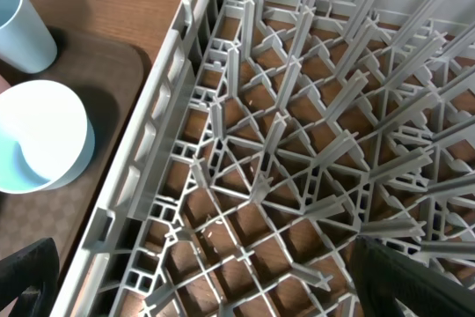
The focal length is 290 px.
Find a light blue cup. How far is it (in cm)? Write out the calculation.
Position in the image: (33, 137)
Opposite edges: (22, 84), (40, 189)
Size in pixels = sqrt((40 - 22)^2 + (189 - 84)^2) = 107 px
Real size ≈ 11.3 cm
Depth = focal length * real size / size in pixels = 290 * 11.3 / 107 = 30.6 cm
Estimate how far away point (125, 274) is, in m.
0.27
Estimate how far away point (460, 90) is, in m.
0.28
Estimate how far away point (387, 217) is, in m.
0.27
